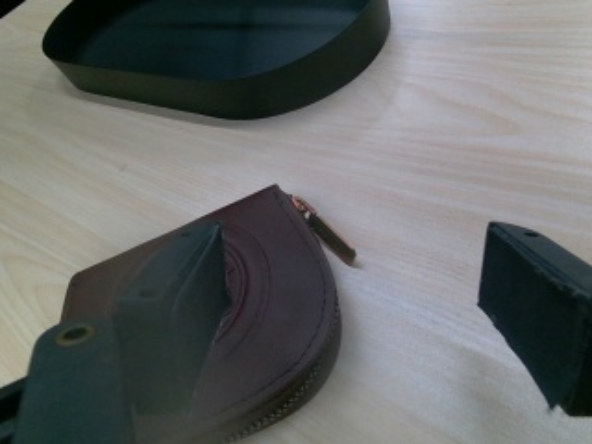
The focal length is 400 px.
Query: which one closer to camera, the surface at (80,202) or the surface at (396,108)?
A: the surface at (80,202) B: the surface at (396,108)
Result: B
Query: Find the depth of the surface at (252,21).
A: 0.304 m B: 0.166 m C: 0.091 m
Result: A
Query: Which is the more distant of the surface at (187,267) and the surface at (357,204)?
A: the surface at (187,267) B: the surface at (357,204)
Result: B
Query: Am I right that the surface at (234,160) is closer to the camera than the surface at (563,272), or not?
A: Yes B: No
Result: B
